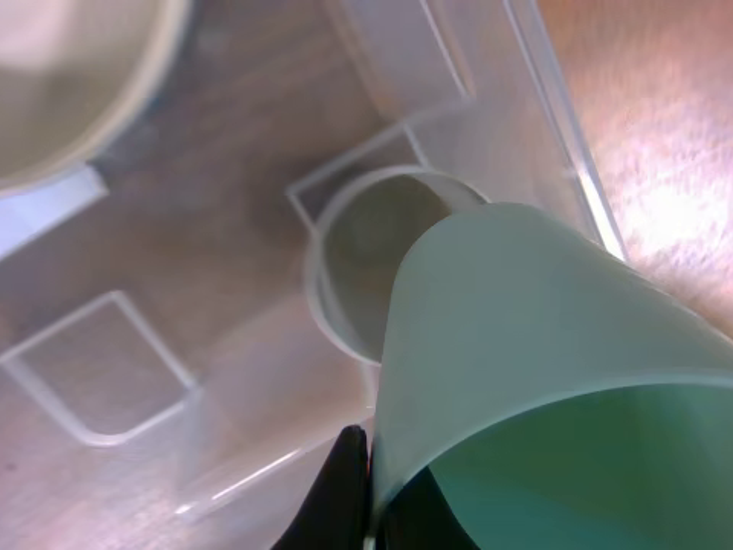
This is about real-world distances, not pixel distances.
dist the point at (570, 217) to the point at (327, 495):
252 mm
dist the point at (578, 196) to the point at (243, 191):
182 mm
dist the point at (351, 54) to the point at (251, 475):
248 mm
